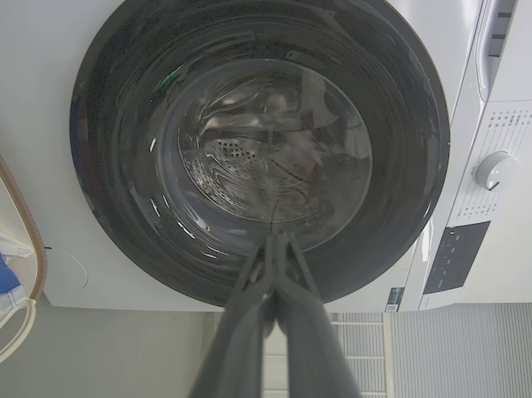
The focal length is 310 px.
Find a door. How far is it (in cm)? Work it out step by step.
Pixel: (112, 127)
Opposite edges: (71, 152), (448, 152)
Apparent size = 448 - 71 = 377 px
Actual size ≈ 48.2 cm
Distance = focal length * actual size / apparent size = 310 * 48.2 / 377 = 39.6 cm
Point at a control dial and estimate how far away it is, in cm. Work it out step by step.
Pixel: (495, 170)
Opposite edges: (485, 188), (506, 152)
Apparent size = sqrt((506 - 485)^2 + (188 - 152)^2) = 42 px
Actual size ≈ 5.8 cm
Distance = focal length * actual size / apparent size = 310 * 5.8 / 42 = 42.8 cm
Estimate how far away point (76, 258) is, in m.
0.554
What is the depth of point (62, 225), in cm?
51.2
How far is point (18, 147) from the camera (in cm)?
43.9
